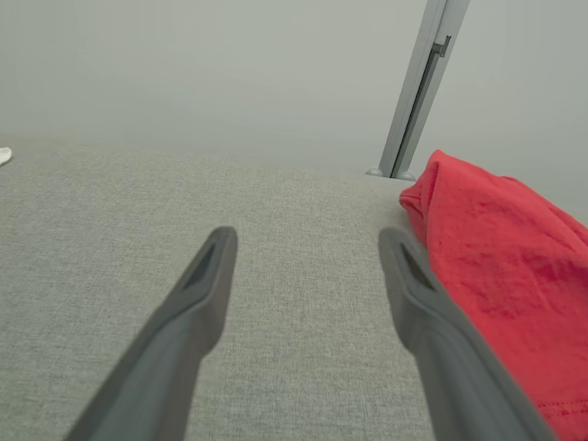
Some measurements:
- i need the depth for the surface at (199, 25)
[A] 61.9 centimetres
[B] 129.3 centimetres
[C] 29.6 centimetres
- [A]
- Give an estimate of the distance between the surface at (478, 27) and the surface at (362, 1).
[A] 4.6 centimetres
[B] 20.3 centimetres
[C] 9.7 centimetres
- [B]
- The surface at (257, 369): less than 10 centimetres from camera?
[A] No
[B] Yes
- [A]
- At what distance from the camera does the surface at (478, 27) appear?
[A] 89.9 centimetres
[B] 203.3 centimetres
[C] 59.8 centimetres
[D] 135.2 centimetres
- [C]
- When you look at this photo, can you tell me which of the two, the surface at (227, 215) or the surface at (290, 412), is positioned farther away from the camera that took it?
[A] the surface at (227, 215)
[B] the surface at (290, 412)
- [A]
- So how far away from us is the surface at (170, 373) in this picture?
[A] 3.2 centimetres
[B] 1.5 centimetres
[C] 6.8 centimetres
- [C]
